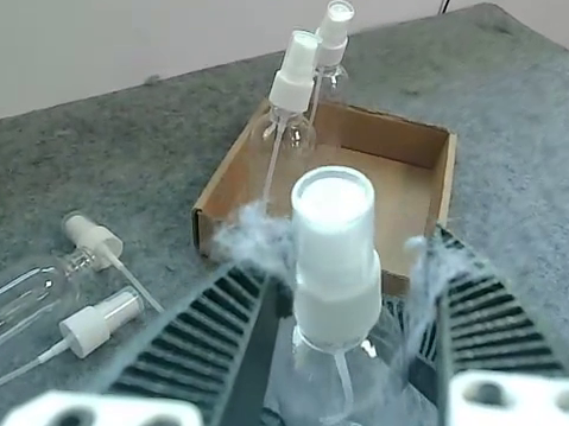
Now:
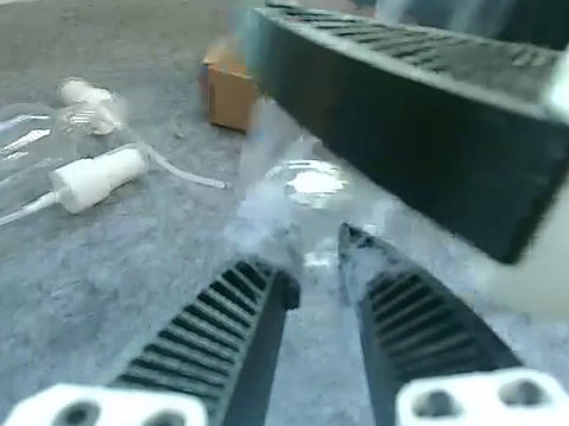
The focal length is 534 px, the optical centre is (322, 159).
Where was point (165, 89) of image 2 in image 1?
[157, 216]
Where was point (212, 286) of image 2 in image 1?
on the gripper
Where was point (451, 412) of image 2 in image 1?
on the gripper
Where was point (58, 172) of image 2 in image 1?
[65, 322]
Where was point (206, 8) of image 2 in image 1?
[192, 121]
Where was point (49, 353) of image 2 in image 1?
out of view
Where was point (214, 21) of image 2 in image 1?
[200, 136]
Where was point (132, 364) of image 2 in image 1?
on the gripper
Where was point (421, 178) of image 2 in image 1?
on the gripper
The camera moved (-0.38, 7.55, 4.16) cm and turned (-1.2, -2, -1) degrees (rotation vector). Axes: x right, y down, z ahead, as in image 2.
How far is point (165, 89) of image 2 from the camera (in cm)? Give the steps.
Match in image 1: (157, 216)
Lens distortion: small
With the camera's turn undone = (157, 216) rotated by (1.2, 2, 1) degrees = (177, 202)
Parallax in y = 202 − 89 = 113 px
Pixels from centre = 202 − 159 = 43 px
Depth = (focal length × move down − pixels from centre × move ahead) ÷ parallax = (534 × 7.55 − 43 × 4.16) ÷ 113 = (4031.7 − 178.88) ÷ 113 = 3852.82 ÷ 113 = 34.1 cm
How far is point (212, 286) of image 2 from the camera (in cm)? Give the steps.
Match in image 1: it moves with the camera, so can't triangulate
Depth ≈ 11.0 cm
